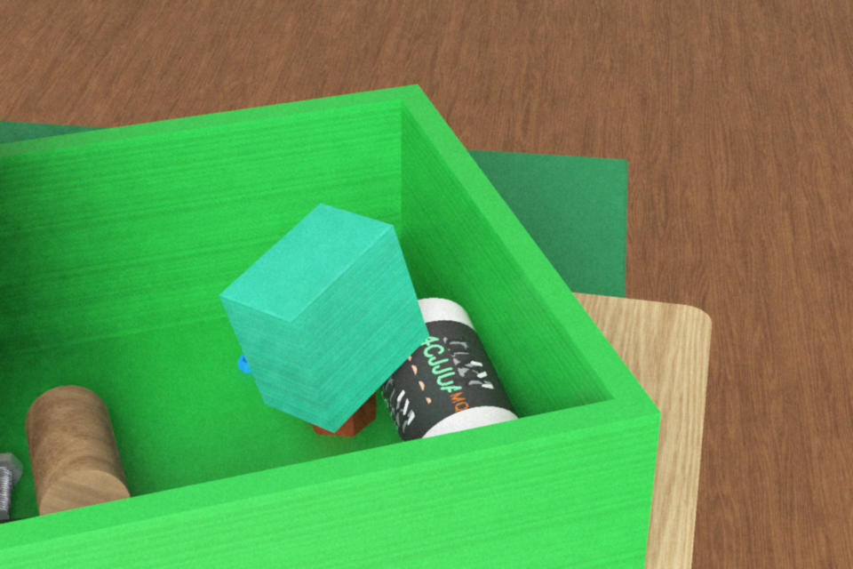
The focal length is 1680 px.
Check which of the box near (326, 316) and pixel (252, 412) is farther from the camera.
Answer: pixel (252, 412)
what depth is the cylinder near (73, 451) at
Use centimeters.
Answer: 73.0
What is the true 3D distance from pixel (542, 186) to the box near (326, 316), in centimeters?
Answer: 37.9
Am I right that pixel (542, 186) is closer to the camera than pixel (278, 252), or not? Write 1 for yes and 0 for no.
Answer: 0
Along the viewing direction, how far away is pixel (73, 410), in centimeters?
Answer: 76.3
How much distance separates the camera from pixel (594, 12), in centimeters?
Answer: 326.7
